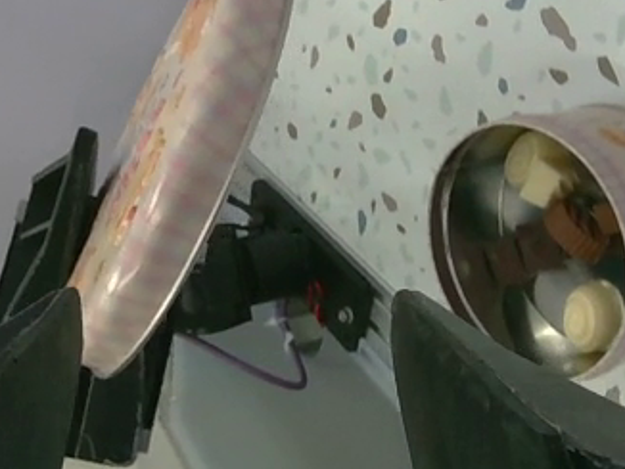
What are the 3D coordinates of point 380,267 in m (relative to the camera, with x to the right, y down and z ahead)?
(0.053, 0.025, 0.610)

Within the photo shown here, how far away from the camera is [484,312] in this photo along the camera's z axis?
453 mm

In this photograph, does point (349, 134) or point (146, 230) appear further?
point (349, 134)

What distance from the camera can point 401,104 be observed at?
0.548 meters

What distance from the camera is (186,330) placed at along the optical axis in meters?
0.624

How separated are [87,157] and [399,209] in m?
0.373

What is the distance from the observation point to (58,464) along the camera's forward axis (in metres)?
0.123

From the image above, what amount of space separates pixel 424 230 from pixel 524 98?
0.135 metres

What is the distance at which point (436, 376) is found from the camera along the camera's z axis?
117mm

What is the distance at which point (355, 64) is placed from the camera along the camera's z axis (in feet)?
1.925

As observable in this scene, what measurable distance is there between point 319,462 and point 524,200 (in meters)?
0.421

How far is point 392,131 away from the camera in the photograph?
1.847 feet

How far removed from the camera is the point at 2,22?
719mm

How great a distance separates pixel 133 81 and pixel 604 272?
0.575 meters

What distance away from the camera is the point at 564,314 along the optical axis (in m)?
0.447

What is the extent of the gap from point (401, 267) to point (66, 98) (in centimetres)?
43.1

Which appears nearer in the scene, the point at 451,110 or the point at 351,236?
the point at 451,110

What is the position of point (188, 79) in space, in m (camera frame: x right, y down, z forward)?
(-0.029, -0.037, 0.175)

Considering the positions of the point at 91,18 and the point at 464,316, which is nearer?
the point at 464,316

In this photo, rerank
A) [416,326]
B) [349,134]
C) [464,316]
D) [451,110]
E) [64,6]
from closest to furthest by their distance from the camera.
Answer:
1. [416,326]
2. [464,316]
3. [451,110]
4. [349,134]
5. [64,6]

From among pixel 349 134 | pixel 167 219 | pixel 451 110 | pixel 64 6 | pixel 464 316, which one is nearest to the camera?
pixel 167 219

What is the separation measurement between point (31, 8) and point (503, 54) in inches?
19.42

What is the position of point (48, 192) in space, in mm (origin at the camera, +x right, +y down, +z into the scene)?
(-100, -16, 279)
